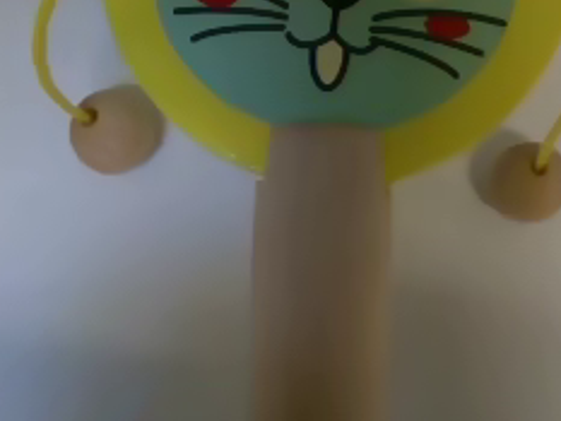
<question>distance camera the cat-face rattle at (321,268)
Measure in centimetres. Answer in a sentence.</question>
<answer>Judging by eye, the cat-face rattle at (321,268) is 8.8 centimetres from the camera.</answer>
<question>Say how far the surface at (559,95) is from the cat-face rattle at (321,268). Measure in centimetres. Answer in a sentence.</question>
<answer>From the surface at (559,95) to the cat-face rattle at (321,268) it is 6.2 centimetres.</answer>
<question>What depth does the camera see the surface at (559,95) at? Measure in centimetres. Answer in a sentence.</question>
<answer>The surface at (559,95) appears at a camera distance of 12.8 centimetres.</answer>
<question>In terms of distance from the camera, does the surface at (451,417) exceed the surface at (205,68)? True or false?</question>
<answer>true</answer>
<question>Not the pixel distance, the real one: how far is the surface at (184,8) from the surface at (225,248)? Measure in centimetres. Answer in a sentence.</question>
<answer>The surface at (184,8) and the surface at (225,248) are 3.9 centimetres apart.</answer>
<question>In the actual world, the surface at (451,417) is how far from the surface at (205,68)? Measure in centimetres. Answer in a sentence.</question>
<answer>The actual distance between the surface at (451,417) and the surface at (205,68) is close to 6.2 centimetres.</answer>
